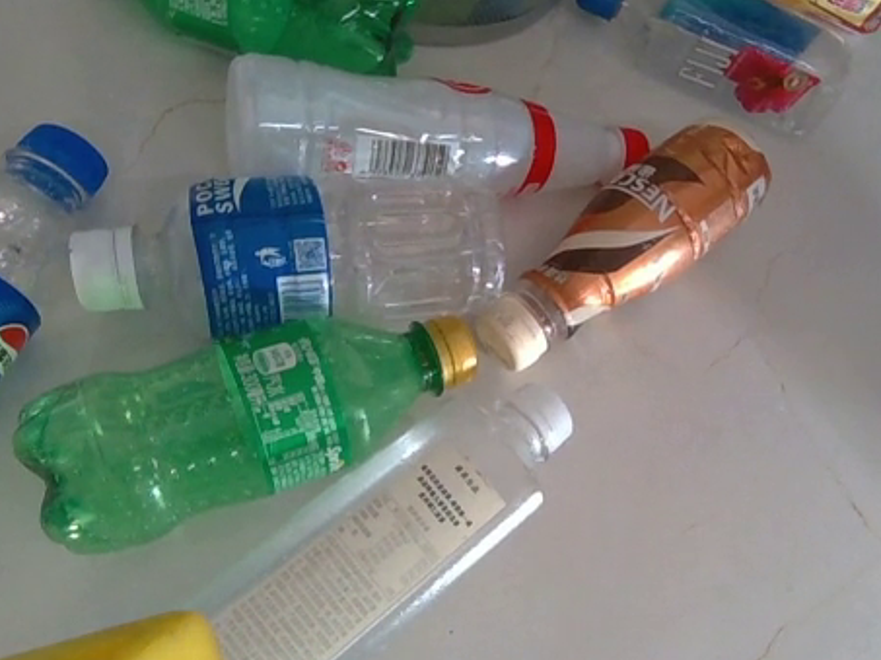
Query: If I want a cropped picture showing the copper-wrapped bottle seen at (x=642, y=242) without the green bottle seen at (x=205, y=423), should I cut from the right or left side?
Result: Left.
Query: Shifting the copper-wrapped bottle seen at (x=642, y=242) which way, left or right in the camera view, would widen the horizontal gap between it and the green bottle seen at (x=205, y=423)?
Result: Right.
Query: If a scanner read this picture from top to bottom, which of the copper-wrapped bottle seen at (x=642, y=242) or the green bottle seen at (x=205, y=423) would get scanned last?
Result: The green bottle.
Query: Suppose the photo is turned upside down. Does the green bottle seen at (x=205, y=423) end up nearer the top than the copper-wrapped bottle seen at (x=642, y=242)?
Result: Yes.
